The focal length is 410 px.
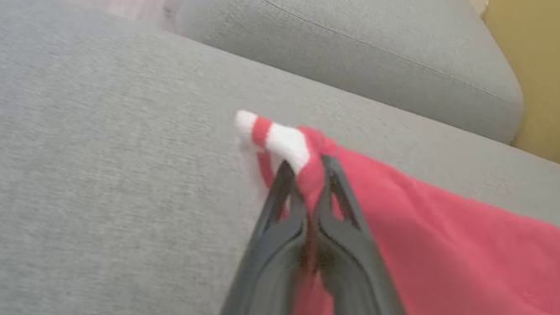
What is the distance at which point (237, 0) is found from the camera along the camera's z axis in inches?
19.58

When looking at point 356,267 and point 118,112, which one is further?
point 118,112

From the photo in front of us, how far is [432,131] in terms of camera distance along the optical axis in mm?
392

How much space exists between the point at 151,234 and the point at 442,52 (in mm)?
528

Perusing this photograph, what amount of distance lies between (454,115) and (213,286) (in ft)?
1.729

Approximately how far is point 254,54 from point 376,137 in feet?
0.792

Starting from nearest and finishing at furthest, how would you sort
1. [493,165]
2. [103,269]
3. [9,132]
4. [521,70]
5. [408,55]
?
[103,269], [9,132], [493,165], [408,55], [521,70]

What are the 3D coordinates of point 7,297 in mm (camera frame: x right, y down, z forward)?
(-101, 52, 160)

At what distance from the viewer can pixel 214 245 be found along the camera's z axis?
0.673 ft

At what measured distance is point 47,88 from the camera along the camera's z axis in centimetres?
22.9

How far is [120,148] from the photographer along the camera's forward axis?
0.220 meters

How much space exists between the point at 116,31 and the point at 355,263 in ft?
0.914

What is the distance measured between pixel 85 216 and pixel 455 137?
34.2 centimetres

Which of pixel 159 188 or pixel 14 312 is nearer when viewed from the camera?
pixel 14 312

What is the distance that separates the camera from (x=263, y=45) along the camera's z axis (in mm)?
505

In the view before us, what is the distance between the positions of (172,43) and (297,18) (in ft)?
0.760

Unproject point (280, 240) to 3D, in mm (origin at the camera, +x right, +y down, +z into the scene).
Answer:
(0, 16, 79)

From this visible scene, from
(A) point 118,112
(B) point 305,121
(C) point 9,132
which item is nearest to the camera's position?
(C) point 9,132

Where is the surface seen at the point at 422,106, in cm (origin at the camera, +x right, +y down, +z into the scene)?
(21.0, -7.5, 58.8)

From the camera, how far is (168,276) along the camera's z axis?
7.38 inches

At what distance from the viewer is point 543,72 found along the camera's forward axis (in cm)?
68.8

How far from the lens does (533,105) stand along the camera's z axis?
69.3 centimetres

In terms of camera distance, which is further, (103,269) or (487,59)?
(487,59)
